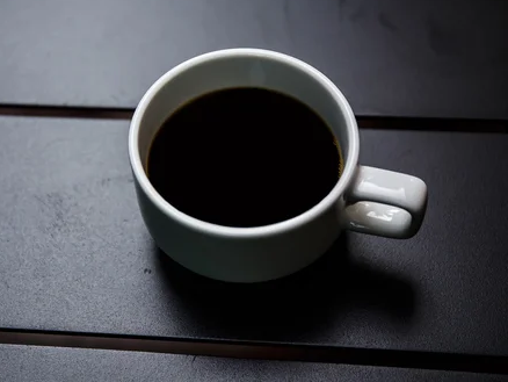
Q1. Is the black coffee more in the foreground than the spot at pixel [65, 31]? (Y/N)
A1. Y

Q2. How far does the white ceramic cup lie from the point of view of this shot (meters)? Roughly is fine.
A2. The scene depth at the white ceramic cup is 0.42 meters.

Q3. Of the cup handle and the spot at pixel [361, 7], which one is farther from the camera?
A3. Depth comparison of the spot at pixel [361, 7] and the cup handle: the farther is the spot at pixel [361, 7].

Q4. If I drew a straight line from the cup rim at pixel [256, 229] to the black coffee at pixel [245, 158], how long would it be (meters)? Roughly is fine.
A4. The segment joining the cup rim at pixel [256, 229] and the black coffee at pixel [245, 158] has a length of 0.05 meters.

